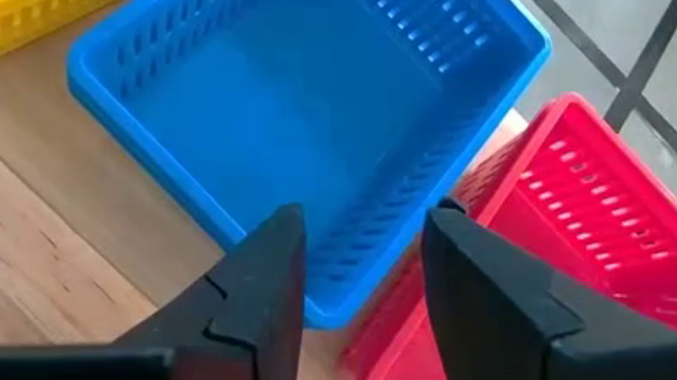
is the red baskets at (567, 248) to the right of the robot's gripper? Format: JSON
=> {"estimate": true}
With the red baskets at (567, 248) as the goal, is the required motion of the blue baskets at (303, 90) to the left or to the right in the image? Format: JSON
=> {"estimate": "right"}
From the blue baskets at (303, 90), which vertical direction in the image leads to the red baskets at (567, 248)? Say up or down. Format: JSON
=> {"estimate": "down"}
Picture the gripper moving 7cm forward the way it points: would its fingertips end up short of the blue baskets at (303, 90)? Format: JSON
=> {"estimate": true}
